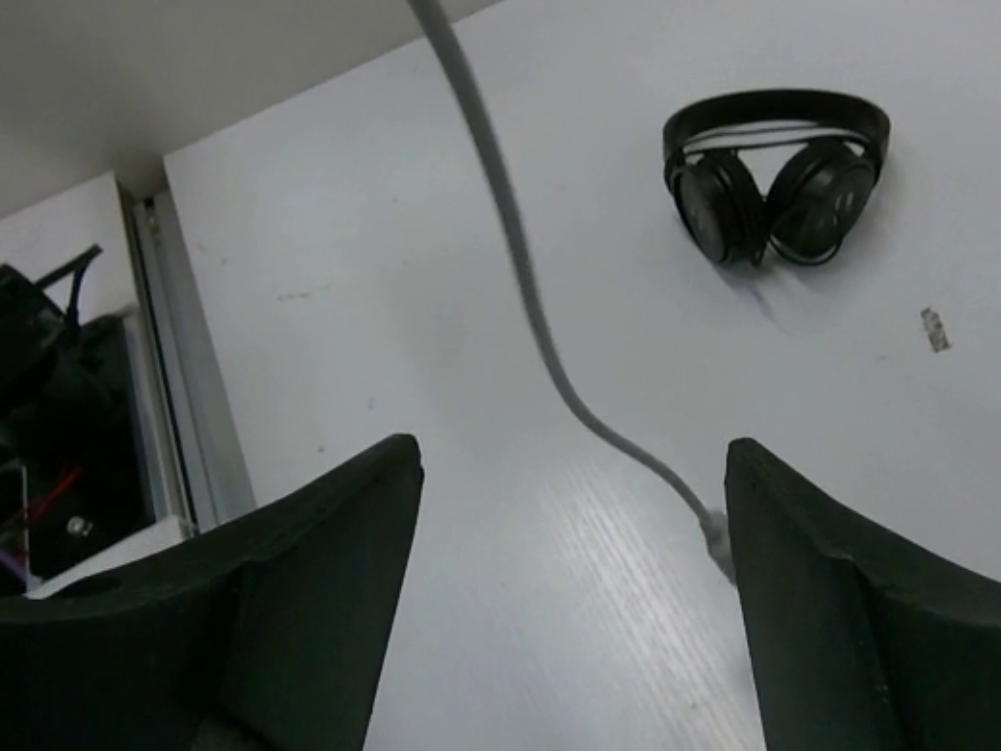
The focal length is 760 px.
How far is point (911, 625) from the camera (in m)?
0.061
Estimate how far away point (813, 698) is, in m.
0.087
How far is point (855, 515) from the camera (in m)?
0.102
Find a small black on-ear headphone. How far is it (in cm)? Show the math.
Position in the image: (809, 208)
Endpoints: (665, 177), (878, 177)
Apparent span = 878 - 665 = 213 px
Actual span ≈ 12.8 cm
Depth = focal length · actual span / apparent span = 760 · 12.8 / 213 = 45.7 cm
